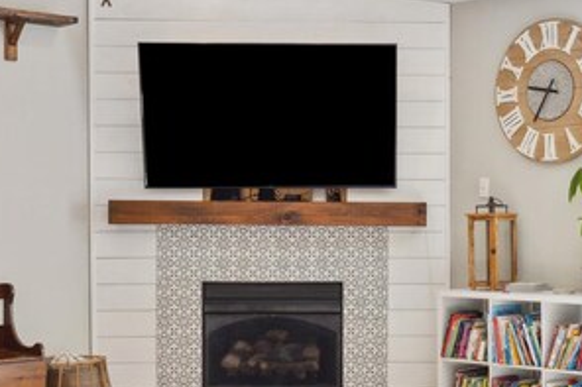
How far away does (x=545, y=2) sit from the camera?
22.5 feet

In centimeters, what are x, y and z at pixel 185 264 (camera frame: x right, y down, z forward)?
(-66, 45, 722)

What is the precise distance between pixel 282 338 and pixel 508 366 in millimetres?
1547

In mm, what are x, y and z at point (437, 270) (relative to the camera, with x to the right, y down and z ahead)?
(949, 497, 7243)

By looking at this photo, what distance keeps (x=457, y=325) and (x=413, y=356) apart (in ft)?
1.70

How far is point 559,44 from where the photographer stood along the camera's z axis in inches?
265

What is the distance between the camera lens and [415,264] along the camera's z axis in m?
7.24

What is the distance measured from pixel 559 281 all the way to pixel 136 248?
264cm

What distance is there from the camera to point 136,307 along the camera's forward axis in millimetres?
7181

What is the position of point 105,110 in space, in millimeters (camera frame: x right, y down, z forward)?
(-1137, -506, 7177)

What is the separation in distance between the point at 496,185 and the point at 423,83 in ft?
2.71

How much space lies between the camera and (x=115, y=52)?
23.6ft

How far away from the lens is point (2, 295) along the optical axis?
263 inches

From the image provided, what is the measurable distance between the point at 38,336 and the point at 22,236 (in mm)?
607

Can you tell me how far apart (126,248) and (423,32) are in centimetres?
235

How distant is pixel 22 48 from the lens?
270 inches

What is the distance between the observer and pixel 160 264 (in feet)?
23.7

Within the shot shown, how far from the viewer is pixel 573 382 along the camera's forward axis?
6311 millimetres
